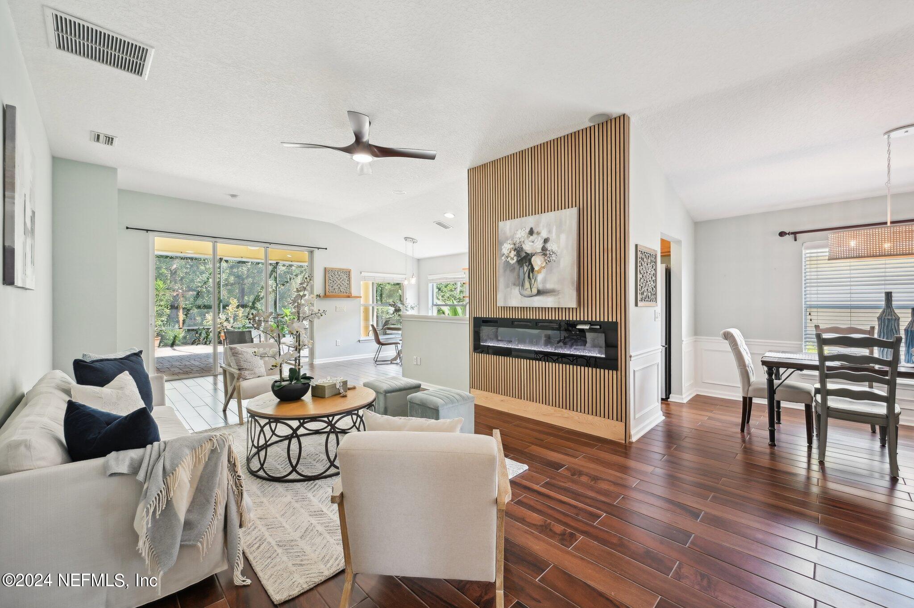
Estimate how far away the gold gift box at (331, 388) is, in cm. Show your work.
Endpoints: (311, 391), (347, 387)
Physical span ≈ 29.1 cm
Apparent span = √((347 − 311)² + (391 − 387)²) = 36 px
Focal length ≈ 380 px
Depth = focal length × physical span / apparent span = 380 × 29.1 / 36 = 307.2 cm
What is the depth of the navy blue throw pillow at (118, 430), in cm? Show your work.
Endpoints: (63, 433), (153, 418)
Physical span ≈ 36.8 cm
Apparent span = √((153 − 63)² + (433 − 418)²) = 91 px
Depth = focal length × physical span / apparent span = 380 × 36.8 / 91 = 153.7 cm
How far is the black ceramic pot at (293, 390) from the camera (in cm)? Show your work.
Endpoints: (271, 392), (309, 390)
Physical span ≈ 27.7 cm
Apparent span = √((309 − 271)² + (392 − 390)²) = 38 px
Depth = focal length × physical span / apparent span = 380 × 27.7 / 38 = 277.0 cm
